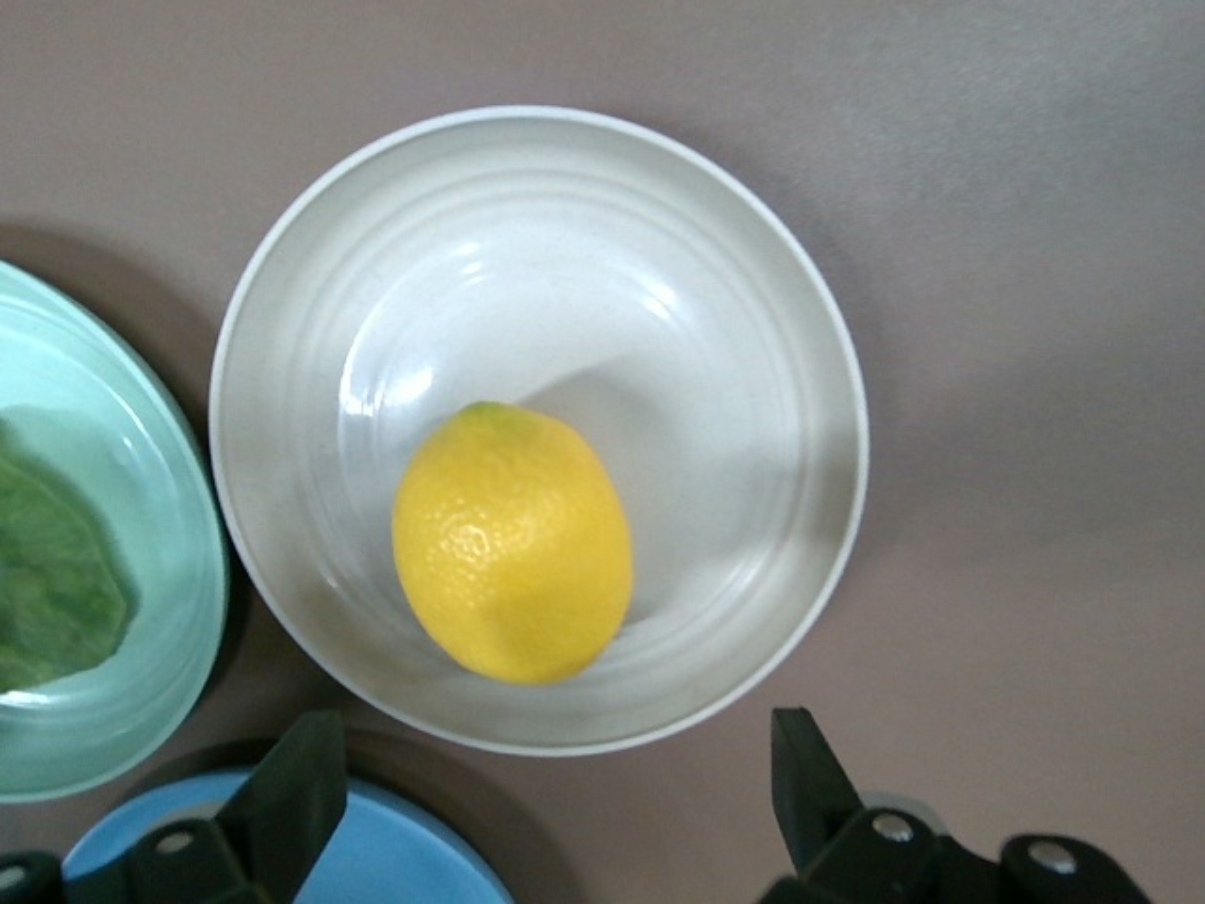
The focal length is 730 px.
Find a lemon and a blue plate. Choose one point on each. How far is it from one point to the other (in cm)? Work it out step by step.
Lemon: at (513, 543), depth ≈ 18.0 cm
Blue plate: at (377, 867), depth ≈ 26.4 cm
Offset in the image plane ≈ 14.3 cm
Depth offset = 26.4 − 18.0 = 8.4 cm
Total distance = √(offset in the image plane² + depth offset²) = √(14.3² + 8.4²) = 16.6 cm
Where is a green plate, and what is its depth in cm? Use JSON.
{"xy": [132, 565], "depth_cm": 25.7}
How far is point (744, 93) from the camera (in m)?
0.21
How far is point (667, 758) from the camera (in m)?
0.26
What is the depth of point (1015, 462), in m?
0.23
